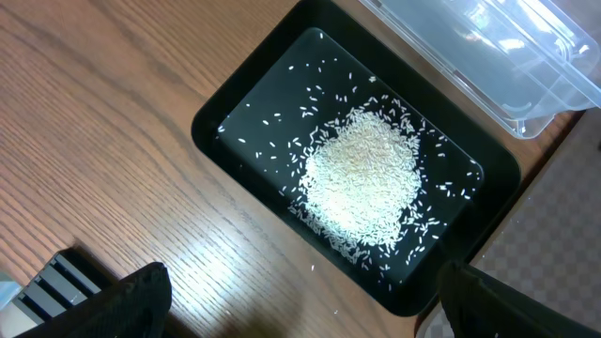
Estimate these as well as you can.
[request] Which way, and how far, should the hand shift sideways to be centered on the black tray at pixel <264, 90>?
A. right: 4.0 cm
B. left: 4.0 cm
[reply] B
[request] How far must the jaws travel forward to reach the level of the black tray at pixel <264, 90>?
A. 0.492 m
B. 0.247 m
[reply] B
